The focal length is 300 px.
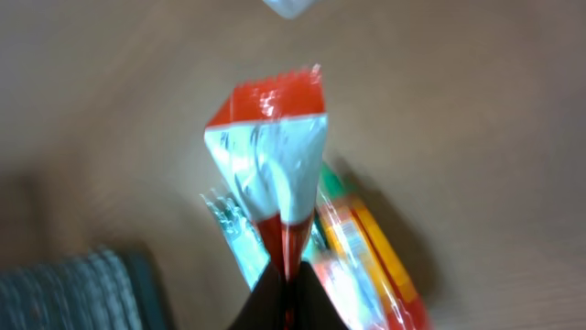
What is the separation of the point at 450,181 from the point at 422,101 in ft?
0.26

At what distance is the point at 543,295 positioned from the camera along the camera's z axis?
0.787 feet

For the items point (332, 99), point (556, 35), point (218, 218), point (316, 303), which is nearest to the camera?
point (316, 303)

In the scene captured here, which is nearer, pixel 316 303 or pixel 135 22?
pixel 316 303

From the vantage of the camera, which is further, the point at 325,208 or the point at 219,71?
the point at 219,71

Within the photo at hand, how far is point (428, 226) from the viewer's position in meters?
0.28

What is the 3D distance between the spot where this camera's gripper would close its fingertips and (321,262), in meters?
0.21

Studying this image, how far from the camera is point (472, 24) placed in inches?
10.26

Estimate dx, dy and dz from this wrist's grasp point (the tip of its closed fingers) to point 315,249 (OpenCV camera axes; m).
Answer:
(0.026, 0.052, 0.208)

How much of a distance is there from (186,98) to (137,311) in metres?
0.34

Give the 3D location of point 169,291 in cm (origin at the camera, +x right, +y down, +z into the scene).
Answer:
(-19.9, 21.1, 48.9)

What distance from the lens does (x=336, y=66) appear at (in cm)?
32.9

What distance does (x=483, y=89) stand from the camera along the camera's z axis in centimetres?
25.8

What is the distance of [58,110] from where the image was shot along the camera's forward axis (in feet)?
1.93

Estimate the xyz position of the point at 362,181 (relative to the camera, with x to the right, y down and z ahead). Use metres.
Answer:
(0.077, 0.019, 0.316)

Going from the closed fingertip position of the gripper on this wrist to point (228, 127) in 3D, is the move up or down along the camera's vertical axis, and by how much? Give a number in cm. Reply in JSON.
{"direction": "up", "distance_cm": 4.4}

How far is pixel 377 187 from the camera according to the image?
308 mm

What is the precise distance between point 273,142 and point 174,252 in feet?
1.55

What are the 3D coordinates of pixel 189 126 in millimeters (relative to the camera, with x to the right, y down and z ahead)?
(-154, -57, 455)

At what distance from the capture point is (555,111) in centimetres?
23.3

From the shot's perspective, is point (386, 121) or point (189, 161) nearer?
point (386, 121)

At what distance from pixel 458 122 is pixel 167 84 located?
42.2 cm

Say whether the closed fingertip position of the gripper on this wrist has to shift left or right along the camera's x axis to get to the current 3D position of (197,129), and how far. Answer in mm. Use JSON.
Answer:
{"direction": "left", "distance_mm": 139}

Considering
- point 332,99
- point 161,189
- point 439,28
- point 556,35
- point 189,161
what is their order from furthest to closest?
point 161,189, point 189,161, point 332,99, point 439,28, point 556,35

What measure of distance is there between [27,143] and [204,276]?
531mm

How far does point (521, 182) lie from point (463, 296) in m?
0.11

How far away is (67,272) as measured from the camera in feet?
1.36
